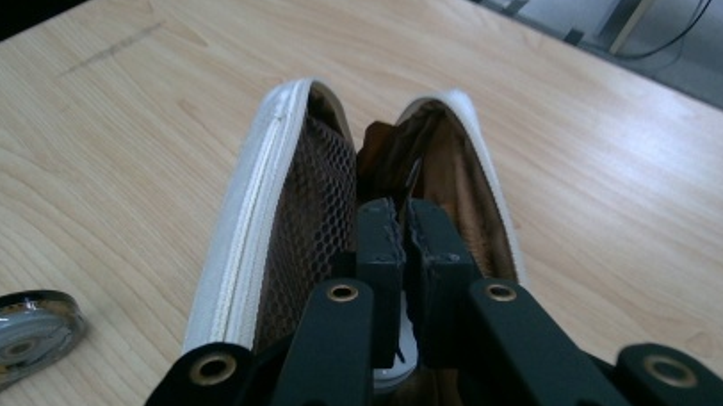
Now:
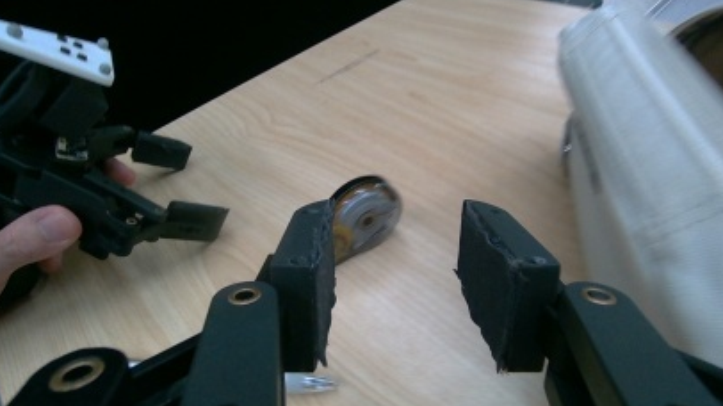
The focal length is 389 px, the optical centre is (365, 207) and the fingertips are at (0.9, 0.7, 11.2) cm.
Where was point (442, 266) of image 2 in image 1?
[137, 390]
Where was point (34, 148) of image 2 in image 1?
out of view
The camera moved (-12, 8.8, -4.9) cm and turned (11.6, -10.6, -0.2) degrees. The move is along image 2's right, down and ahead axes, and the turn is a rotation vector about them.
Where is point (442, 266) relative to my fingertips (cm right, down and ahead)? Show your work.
Same point in image 1: (137, 390)
Lens distortion: small
Corrected for the turn = (137, 390) rotated by (-11.6, 10.6, 0.2) degrees = (204, 474)
Parallax in x = 204 - 442 = -238 px
Pixels from centre = 204 - 365 = -161 px
Depth = (focal length * move right - pixels from centre * move ahead) / parallax = (389 * (-12) - (-161) * (-4.9)) / (-238) = (-4668 - 788.9) / (-238) = -5456.9 / (-238) = 22.9 cm
Right of the camera = (x - centre x) * depth / focal length = (442 - 365) * 22.9 / 389 = 4.5 cm
Down from the camera = (y - centre y) * depth / focal length = (266 - 207) * 22.9 / 389 = 3.5 cm
Offset = (right, down, depth) - fingertips = (4.5, 3.5, 22.9) - (0.9, 0.7, 11.2) = (3.6, 2.8, 11.7) cm
Would closing now pinch that exact spot? no
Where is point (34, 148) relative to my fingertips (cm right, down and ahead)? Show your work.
Same point in image 1: out of view, so can't triangulate
Depth by eye ~ 20.4 cm
Right of the camera ~ -17.6 cm
Down from the camera ~ -3.1 cm
Offset = (right, down, depth) - fingertips = (-17.6, -3.1, 20.4) - (0.9, 0.7, 11.2) = (-18.5, -3.8, 9.2) cm
Would closing now pinch that exact spot? no
